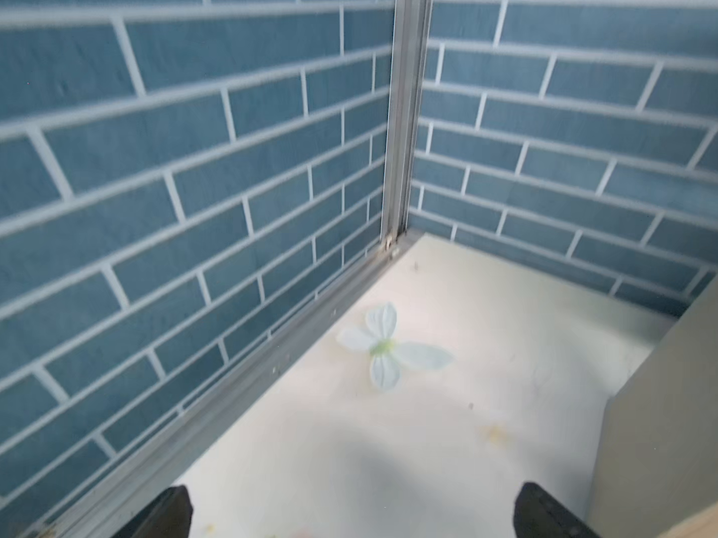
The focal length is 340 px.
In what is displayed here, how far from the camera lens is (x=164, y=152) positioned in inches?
9.68

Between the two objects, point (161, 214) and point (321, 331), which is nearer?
point (161, 214)

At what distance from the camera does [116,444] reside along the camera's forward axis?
0.29m

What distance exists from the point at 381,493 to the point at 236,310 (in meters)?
0.22

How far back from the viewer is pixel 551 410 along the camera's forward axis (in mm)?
292

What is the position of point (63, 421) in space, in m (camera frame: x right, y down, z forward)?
(-0.225, 0.108, 0.244)

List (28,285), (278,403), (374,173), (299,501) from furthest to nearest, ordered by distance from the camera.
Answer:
(374,173), (278,403), (299,501), (28,285)

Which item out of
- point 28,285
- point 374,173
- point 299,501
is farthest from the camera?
point 374,173

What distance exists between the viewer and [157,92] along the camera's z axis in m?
0.23

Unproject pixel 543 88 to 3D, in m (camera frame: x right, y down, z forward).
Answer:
(0.205, -0.187, 0.395)

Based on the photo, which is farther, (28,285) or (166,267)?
(166,267)

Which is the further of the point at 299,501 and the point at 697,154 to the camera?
the point at 697,154

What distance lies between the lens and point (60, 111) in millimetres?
191

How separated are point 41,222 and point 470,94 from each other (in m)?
0.44

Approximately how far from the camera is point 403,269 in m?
0.45

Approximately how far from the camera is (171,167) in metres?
0.25

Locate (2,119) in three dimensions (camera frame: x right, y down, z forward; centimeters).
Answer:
(-18.0, -7.1, 17.2)

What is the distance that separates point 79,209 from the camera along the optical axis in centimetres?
21.2

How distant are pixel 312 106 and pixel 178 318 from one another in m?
0.24

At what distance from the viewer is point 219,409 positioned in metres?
0.29

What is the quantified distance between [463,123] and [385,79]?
0.11m

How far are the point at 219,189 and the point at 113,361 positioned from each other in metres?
0.16

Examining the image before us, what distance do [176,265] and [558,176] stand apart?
431 millimetres
